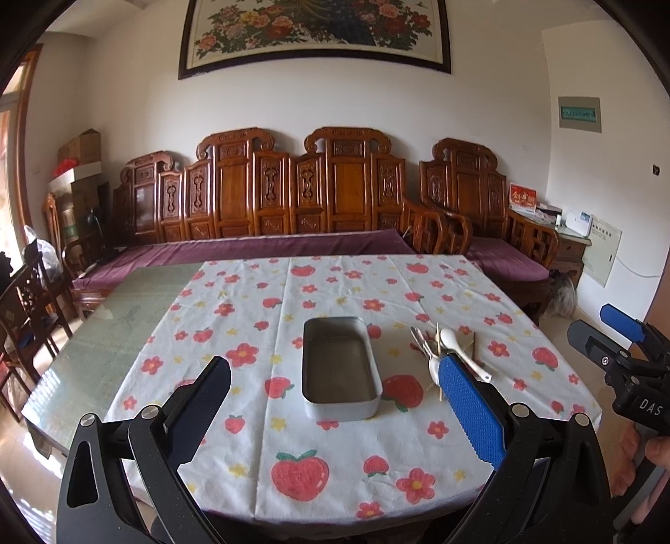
Estimate the distance that separates point (540, 359) and point (330, 262). Use cm. Roughly is fine. Leave out the unit.
71
Point (151, 204) from point (534, 273), distance in cm? Roughly is fine. Leave out the unit.
239
Let me know the depth of point (339, 94). Use cm. Roughly is fine. Leave out the unit.
125
What depth does the camera see point (330, 262) at in cm? Roughly is fine. Leave out the unit.
88
distance camera point (534, 273)
Use cm. Roughly is fine. Leave out the unit.
105
Say whether point (151, 204) sits closer to the lens than point (540, 359) does. Reply YES or NO.
NO
